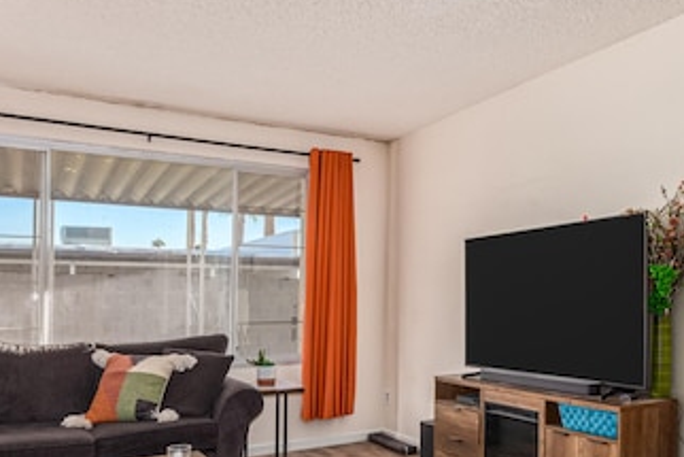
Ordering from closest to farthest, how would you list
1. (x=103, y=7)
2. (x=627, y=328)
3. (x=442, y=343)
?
(x=627, y=328) → (x=103, y=7) → (x=442, y=343)

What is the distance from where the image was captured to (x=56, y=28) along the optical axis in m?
3.68

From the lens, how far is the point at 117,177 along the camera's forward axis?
4.99 m

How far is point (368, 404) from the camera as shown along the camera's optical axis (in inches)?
214

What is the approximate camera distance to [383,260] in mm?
5648

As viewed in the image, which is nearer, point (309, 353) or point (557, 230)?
point (557, 230)

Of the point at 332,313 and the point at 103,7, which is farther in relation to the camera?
the point at 332,313

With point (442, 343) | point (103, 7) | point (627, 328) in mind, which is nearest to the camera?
point (627, 328)

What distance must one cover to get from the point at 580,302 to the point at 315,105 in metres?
2.47

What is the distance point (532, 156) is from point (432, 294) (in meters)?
1.44

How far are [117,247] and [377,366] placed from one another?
2.23m

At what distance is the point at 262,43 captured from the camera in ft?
12.4

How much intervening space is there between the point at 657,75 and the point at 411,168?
8.04 ft

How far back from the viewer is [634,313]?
2865 mm

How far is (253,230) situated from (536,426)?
287cm

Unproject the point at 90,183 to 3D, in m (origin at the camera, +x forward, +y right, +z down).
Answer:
(4.89, -1.73, -0.28)

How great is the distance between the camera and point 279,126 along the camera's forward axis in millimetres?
5398

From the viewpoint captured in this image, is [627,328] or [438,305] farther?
[438,305]

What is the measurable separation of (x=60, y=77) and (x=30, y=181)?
766 mm

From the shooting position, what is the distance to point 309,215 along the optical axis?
5309 millimetres

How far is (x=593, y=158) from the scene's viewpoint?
3621mm

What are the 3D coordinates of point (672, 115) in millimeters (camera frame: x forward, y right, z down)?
(3176, 1671, -567)

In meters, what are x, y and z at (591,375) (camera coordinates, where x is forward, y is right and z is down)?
(3.07, 1.25, 0.73)
